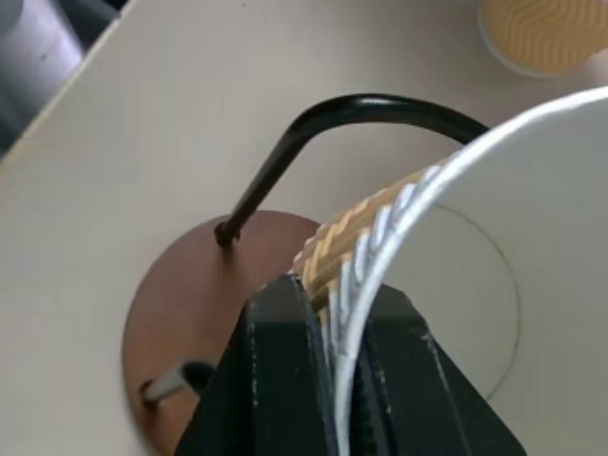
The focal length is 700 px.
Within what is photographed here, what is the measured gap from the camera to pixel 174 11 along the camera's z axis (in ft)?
0.93

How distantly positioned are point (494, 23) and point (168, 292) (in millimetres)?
188

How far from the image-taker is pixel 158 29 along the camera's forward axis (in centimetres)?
27.9

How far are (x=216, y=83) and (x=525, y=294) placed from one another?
171 millimetres

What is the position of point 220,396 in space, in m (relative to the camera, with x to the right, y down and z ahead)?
(-0.008, 0.017, 0.068)

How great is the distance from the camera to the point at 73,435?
0.753 ft

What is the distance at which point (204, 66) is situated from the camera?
0.28 metres

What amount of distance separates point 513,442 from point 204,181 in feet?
0.70

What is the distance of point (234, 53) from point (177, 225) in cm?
7.8

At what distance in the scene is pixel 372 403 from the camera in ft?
0.22

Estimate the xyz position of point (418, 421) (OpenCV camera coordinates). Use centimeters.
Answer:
(1.0, 1.8, 6.5)

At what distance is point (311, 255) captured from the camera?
0.321 ft

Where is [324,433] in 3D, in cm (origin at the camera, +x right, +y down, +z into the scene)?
(0.2, 1.8, 6.2)

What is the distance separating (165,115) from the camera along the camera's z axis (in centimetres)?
26.9

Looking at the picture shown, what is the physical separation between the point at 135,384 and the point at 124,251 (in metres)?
0.05

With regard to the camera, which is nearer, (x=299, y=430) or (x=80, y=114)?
(x=299, y=430)

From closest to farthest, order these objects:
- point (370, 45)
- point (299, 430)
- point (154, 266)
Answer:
1. point (299, 430)
2. point (154, 266)
3. point (370, 45)

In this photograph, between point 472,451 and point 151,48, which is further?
point 151,48

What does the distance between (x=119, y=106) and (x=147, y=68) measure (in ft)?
0.07

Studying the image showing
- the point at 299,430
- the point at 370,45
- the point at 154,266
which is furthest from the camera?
the point at 370,45

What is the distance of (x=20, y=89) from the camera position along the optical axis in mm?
402

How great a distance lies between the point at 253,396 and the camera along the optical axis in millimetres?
64
